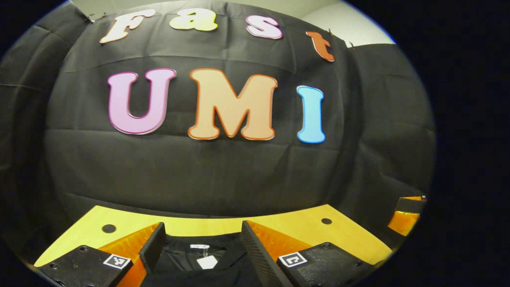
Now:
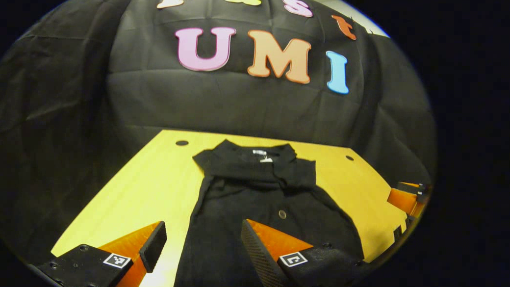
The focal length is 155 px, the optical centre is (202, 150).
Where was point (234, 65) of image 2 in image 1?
[172, 125]
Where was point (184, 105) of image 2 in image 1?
[115, 178]
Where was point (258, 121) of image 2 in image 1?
[207, 196]
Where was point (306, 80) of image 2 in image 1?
[269, 135]
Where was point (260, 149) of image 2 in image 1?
[202, 242]
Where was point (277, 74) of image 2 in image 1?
[230, 133]
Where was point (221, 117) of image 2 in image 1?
[160, 193]
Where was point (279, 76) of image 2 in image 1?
[233, 136]
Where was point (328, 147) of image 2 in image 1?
[298, 213]
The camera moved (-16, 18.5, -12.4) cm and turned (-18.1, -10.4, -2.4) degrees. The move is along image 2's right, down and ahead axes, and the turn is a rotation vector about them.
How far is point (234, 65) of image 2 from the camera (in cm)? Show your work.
Match in image 1: (172, 125)
Lens distortion: too large to triangulate
Depth by eye ≈ 62.3 cm
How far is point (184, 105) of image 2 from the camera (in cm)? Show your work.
Match in image 1: (115, 178)
Lens distortion: too large to triangulate
Depth by eye ≈ 75.3 cm
